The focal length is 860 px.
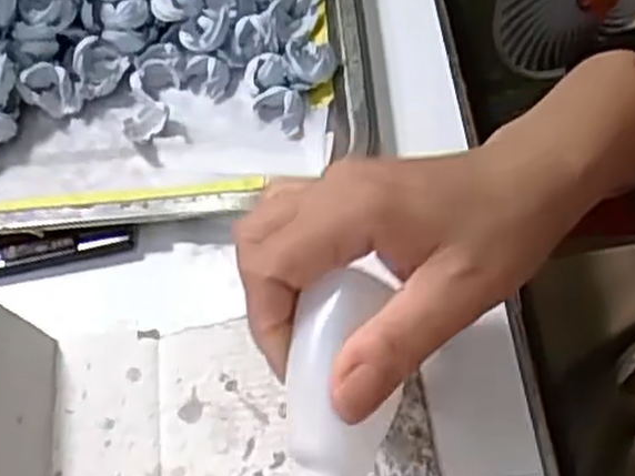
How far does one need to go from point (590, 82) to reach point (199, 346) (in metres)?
0.196

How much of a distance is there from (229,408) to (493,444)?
109 mm

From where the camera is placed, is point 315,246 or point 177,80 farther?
point 177,80

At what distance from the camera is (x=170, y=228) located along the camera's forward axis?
40.3 cm

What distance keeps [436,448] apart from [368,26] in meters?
0.228

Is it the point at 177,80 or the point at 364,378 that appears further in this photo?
the point at 177,80

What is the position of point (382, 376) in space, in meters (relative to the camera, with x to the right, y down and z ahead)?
(0.020, 0.043, 0.267)

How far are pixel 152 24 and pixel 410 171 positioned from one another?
8.30 inches

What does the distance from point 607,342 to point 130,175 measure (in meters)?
0.266

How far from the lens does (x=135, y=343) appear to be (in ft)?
1.242

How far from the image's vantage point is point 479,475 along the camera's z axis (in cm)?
34.2

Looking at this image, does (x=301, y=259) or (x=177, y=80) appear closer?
(x=301, y=259)

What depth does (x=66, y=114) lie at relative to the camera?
446mm

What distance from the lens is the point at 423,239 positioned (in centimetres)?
28.1

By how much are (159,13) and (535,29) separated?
0.325 m

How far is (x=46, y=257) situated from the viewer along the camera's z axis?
401mm

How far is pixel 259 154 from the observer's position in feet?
1.408

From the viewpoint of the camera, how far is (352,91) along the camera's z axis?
1.378 ft

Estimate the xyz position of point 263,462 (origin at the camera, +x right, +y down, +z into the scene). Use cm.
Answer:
(-2.2, 9.0, 34.7)

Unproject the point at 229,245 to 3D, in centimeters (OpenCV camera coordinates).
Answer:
(-4.2, 0.4, 40.4)

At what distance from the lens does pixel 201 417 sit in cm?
35.9
